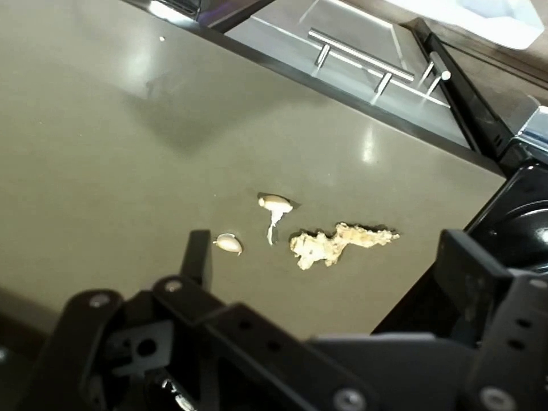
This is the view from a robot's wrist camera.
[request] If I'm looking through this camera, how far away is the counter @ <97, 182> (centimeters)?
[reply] 47.5 centimeters
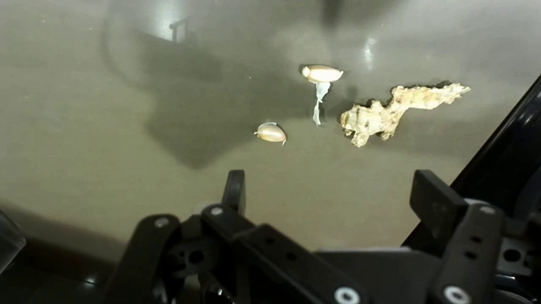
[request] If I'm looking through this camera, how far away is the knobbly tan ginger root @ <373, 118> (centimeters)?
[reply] 29.6 centimeters
